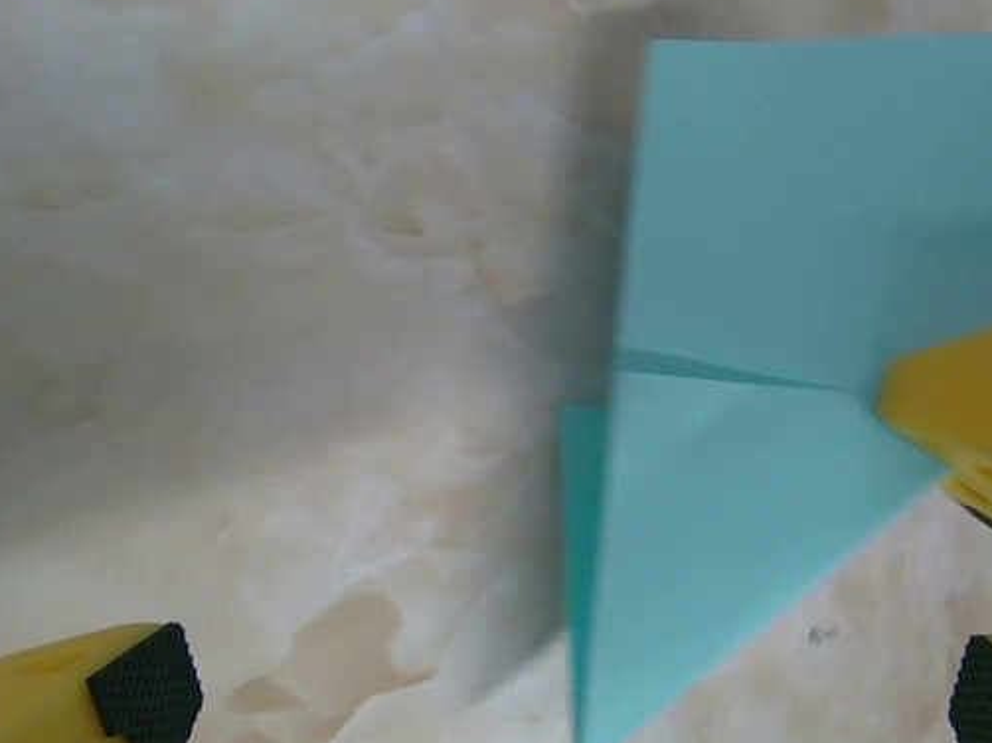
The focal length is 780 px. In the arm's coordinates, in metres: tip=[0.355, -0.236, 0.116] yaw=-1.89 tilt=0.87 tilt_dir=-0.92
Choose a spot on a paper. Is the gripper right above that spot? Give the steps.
Paper: at (828, 212)
Going straight down, the gripper lands at: (326, 620)
Error right in the picture ≈ 0.095 m
Error up in the picture ≈ 0.097 m
Picture right, in the arm's axes = (cos(yaw), sin(yaw)) = (cos(-1.89), sin(-1.89)) = (-0.314, -0.949)
Picture up, in the arm's axes = (-sin(yaw), cos(yaw)) = (0.949, -0.314)
Move = error right × picture right + error up × picture up = 0.095 × (-0.314, -0.949) + 0.097 × (0.949, -0.314) = (0.062, -0.121) m
New position = tip + move = (0.355, -0.236) + (0.062, -0.121) = (0.417, -0.357) m
Length of the move = √(0.062² + (-0.121)²) = 0.136 m
Lined up (within 0.02 m)? 0.136 ≥ 0.02, so no
